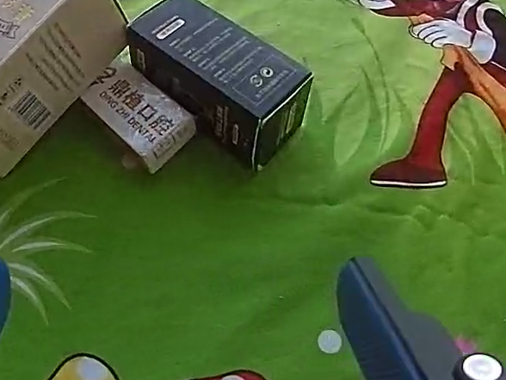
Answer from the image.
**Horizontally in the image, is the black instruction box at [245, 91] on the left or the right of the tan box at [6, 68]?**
Right.

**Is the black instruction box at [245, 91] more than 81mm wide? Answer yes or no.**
No.

